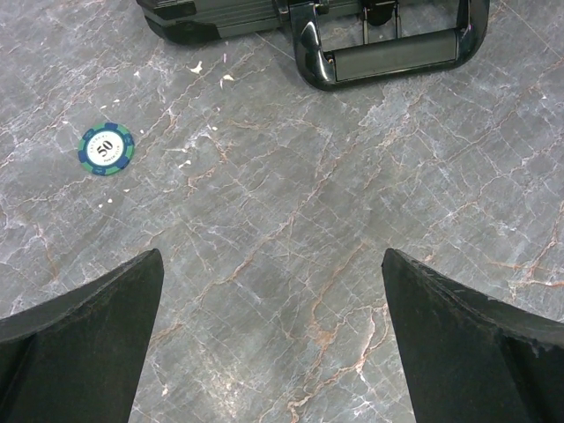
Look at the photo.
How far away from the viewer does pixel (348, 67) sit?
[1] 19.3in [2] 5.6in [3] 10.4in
3

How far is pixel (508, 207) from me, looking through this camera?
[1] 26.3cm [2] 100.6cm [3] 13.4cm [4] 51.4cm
1

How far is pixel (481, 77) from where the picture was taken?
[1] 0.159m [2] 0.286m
2

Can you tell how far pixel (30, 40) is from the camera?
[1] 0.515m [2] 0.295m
2

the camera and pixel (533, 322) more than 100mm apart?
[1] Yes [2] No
2

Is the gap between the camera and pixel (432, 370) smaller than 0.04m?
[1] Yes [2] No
2

